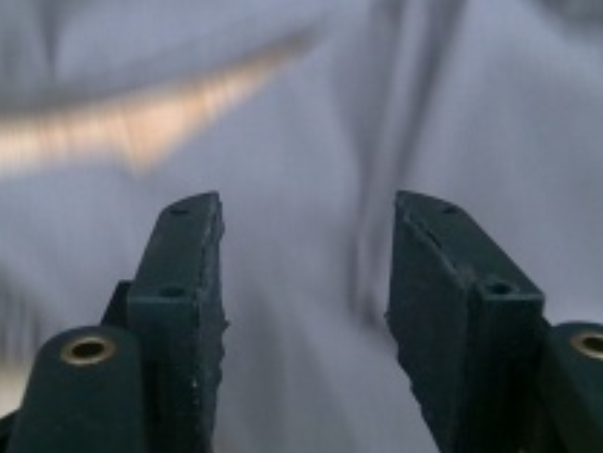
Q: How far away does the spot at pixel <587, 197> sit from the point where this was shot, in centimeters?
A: 20.1 cm
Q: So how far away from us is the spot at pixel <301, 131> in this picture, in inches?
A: 8.0 in
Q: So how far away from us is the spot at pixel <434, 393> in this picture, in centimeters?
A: 8.4 cm
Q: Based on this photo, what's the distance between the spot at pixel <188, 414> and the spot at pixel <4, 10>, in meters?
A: 0.185 m
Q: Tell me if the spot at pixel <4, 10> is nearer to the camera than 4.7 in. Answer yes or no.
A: No
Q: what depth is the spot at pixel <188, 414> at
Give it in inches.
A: 3.0 in
